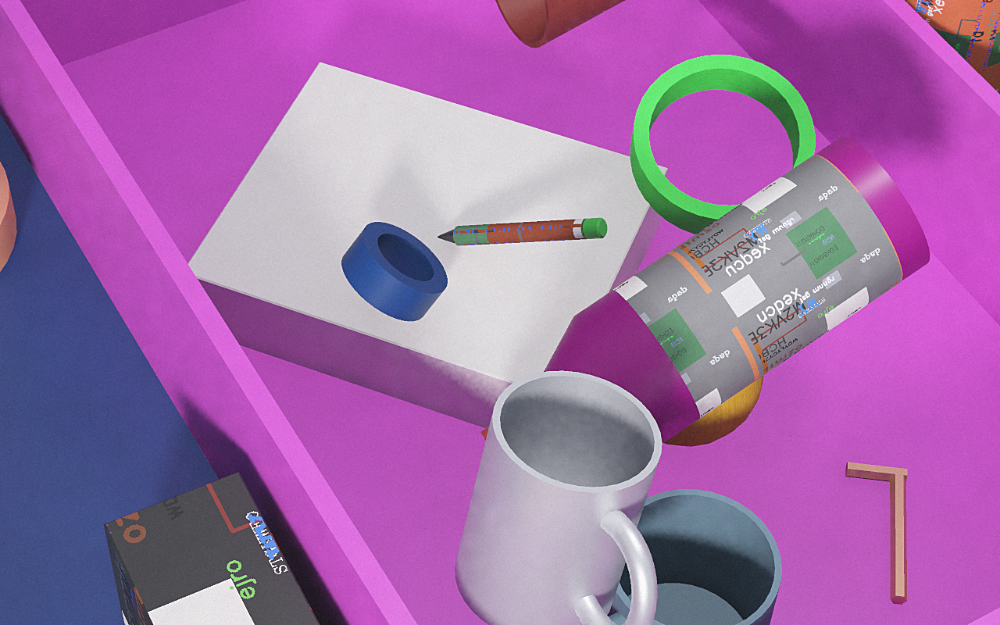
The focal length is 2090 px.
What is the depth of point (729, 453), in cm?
102.1
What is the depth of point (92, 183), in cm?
100.2
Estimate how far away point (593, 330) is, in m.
0.909
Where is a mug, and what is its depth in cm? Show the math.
Location: (554, 526)
Edges: (471, 496), (645, 501)
Size in pixels = sqrt((645 - 471)^2 + (501 - 496)^2) = 174 px
True size ≈ 7.0 cm
Distance from the camera = focal length * true size / size in pixels = 2090 * 7.0 / 174 = 84.1 cm
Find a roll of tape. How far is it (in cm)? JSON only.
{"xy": [705, 79], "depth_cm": 107.5}
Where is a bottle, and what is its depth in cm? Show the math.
Location: (750, 288)
Edges: (692, 236), (779, 364)
Size in pixels = sqrt((779 - 692)^2 + (364 - 236)^2) = 155 px
True size ≈ 6.8 cm
Distance from the camera = focal length * true size / size in pixels = 2090 * 6.8 / 155 = 91.7 cm
